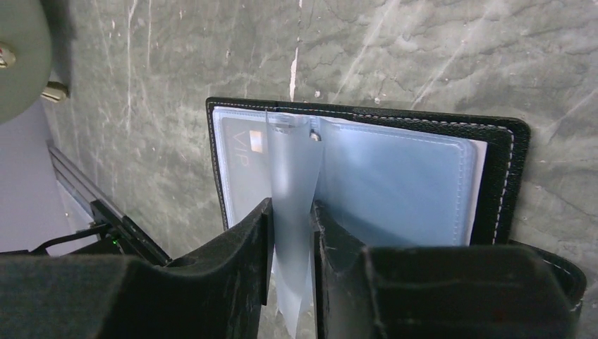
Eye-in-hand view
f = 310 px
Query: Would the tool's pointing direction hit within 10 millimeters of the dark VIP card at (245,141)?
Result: no
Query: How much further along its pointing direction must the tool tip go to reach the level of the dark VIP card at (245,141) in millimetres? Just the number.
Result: 35
